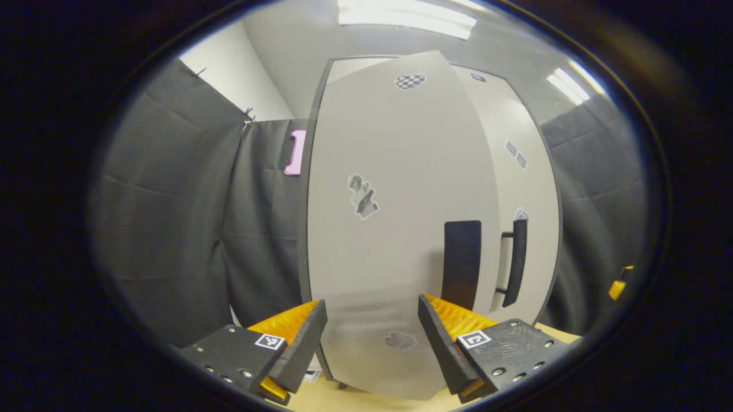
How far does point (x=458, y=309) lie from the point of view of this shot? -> 10.4 cm
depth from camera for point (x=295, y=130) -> 100.9 cm
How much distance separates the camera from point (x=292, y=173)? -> 94.6 cm
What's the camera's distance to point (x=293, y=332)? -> 8.0 cm
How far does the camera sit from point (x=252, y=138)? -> 90.1 cm
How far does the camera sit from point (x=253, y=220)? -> 82.1 cm
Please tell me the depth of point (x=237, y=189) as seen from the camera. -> 82.0 cm
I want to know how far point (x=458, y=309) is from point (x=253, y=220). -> 97.7 cm
